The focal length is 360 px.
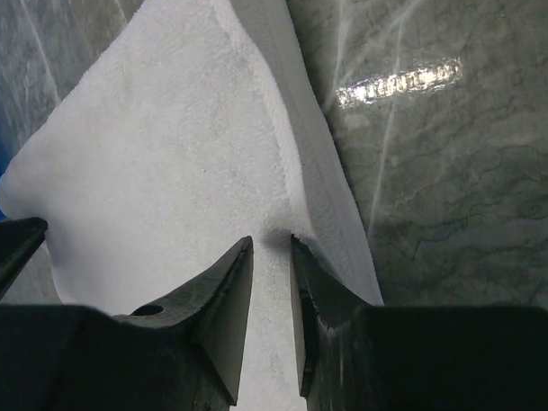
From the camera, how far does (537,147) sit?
8.9 cm

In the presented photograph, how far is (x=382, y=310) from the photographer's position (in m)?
0.034

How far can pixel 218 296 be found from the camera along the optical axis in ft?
0.292

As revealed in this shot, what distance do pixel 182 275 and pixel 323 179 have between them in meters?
0.127

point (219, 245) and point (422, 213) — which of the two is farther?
point (219, 245)

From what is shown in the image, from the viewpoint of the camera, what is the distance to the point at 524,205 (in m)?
0.095

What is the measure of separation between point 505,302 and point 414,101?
68 mm

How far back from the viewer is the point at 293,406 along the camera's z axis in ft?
0.586

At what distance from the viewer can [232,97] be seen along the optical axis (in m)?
0.147

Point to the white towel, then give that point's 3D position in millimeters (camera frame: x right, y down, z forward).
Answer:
(169, 151), at (-55, -29, 188)

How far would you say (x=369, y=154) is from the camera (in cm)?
12.0

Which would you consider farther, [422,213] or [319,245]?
[319,245]

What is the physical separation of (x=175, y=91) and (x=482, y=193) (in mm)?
137

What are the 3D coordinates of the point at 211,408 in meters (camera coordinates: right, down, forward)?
(-0.015, 0.048, 0.083)

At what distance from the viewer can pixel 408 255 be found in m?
0.121

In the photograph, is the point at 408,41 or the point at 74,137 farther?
the point at 74,137

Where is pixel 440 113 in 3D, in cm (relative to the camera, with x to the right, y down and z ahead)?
(4.9, -2.7, 10.2)

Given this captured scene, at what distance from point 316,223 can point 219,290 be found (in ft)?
0.177
